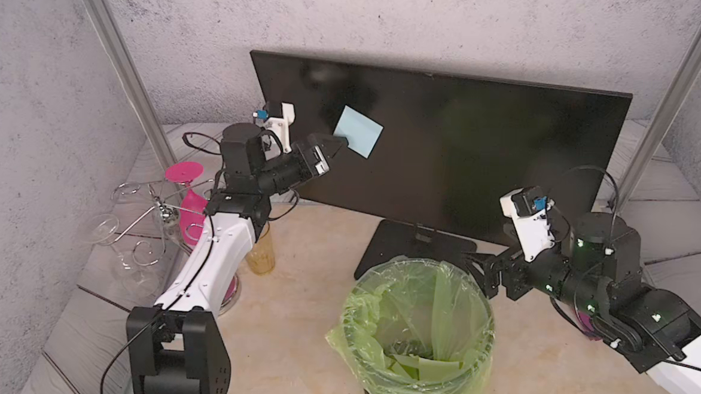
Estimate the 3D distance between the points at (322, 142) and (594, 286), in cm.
46.6
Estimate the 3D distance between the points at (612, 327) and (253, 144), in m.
0.523
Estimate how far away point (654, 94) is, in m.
1.021
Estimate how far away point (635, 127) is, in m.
1.084
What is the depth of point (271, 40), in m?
0.932
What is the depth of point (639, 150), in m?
1.124
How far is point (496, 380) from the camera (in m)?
0.920
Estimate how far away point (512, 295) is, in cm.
60.8
